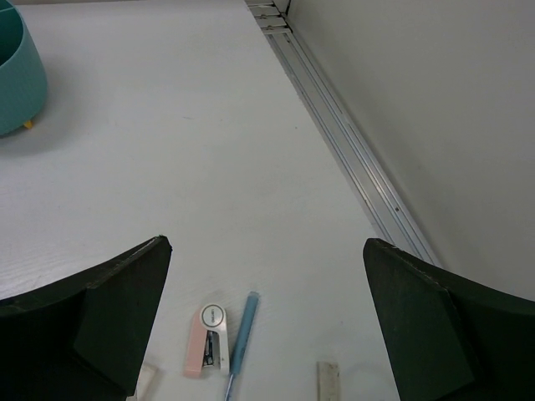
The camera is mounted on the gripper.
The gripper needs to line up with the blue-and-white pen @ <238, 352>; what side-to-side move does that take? left by 2.6 cm
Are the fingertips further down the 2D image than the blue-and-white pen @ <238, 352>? no
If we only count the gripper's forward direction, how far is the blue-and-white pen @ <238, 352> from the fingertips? 1.6 cm
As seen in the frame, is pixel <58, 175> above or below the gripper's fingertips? above
